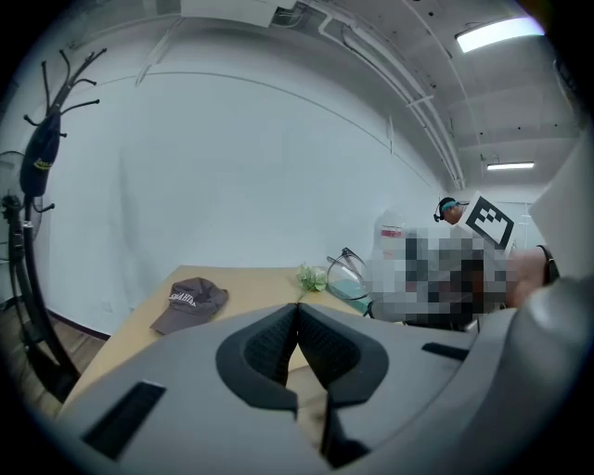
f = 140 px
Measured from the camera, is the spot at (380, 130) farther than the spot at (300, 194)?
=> yep
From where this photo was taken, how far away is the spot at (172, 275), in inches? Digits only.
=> 23.5
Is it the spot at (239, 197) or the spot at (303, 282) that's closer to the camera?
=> spot at (303, 282)
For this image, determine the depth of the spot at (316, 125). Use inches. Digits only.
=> 45.4
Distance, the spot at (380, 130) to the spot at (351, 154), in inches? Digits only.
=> 37.3
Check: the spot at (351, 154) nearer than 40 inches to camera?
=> nope
